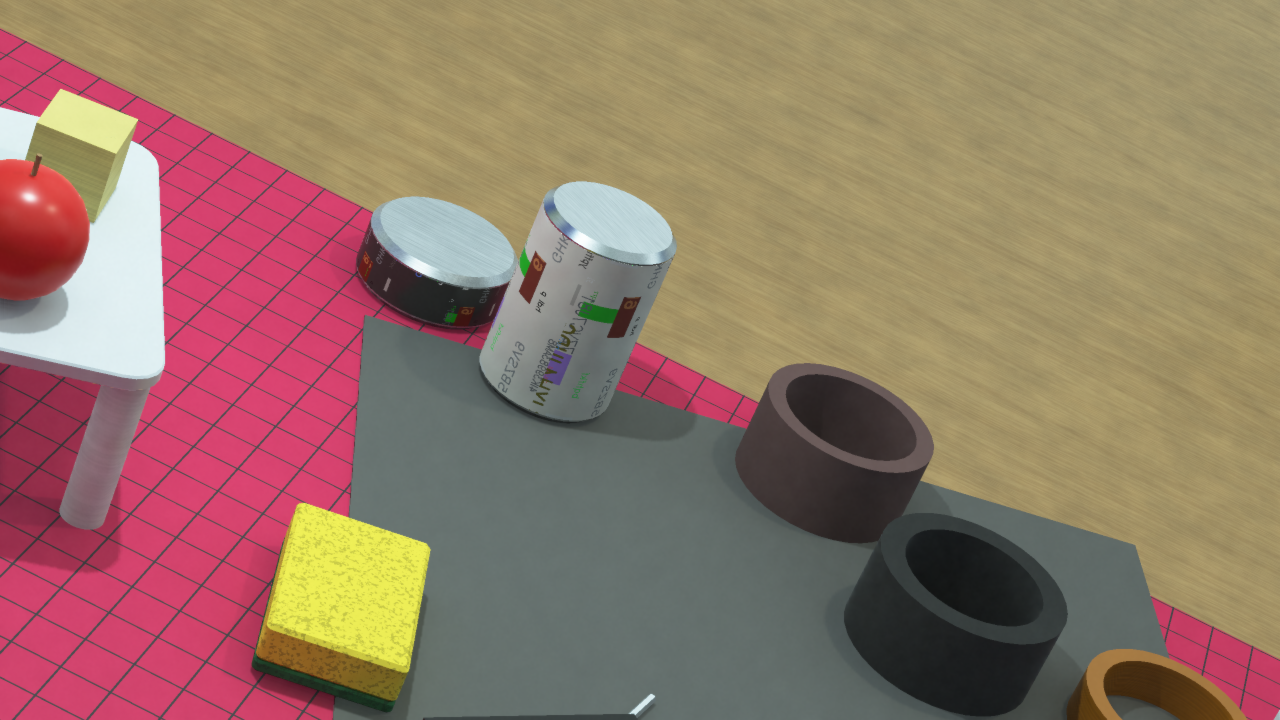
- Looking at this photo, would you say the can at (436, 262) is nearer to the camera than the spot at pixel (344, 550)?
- no
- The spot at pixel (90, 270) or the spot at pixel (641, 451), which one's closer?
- the spot at pixel (90, 270)
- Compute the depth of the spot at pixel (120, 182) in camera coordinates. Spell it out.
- one hundred forty-five centimetres
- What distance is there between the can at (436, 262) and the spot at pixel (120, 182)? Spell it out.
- twenty-two centimetres
